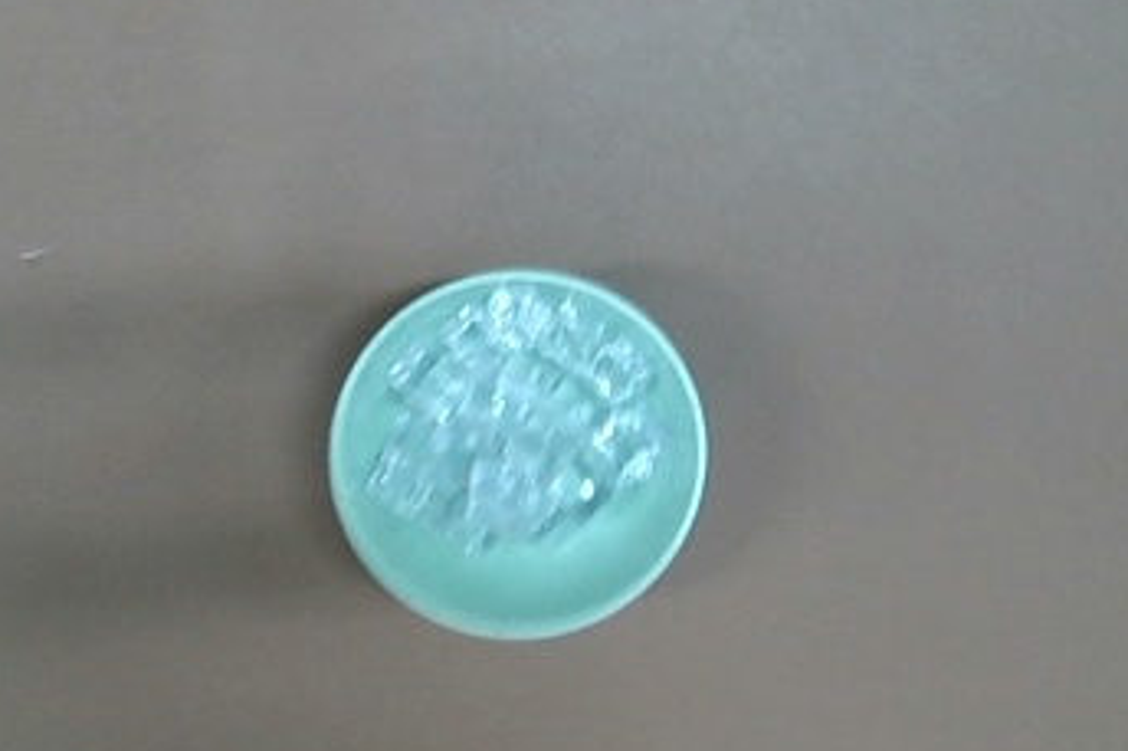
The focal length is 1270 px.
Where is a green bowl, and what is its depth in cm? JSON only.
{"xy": [660, 546], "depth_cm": 46.4}
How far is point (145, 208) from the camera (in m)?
0.49
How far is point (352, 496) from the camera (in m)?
0.46
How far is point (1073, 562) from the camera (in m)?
0.52
